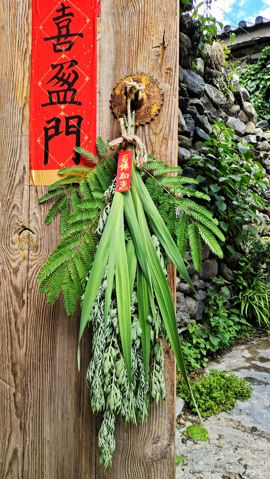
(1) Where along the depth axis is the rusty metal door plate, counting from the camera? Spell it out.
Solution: Six hundred sixty-seven millimetres.
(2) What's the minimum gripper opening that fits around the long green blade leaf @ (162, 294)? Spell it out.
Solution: Twenty-three millimetres.
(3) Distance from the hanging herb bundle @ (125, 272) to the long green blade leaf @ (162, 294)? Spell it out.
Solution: Seventy-one millimetres.
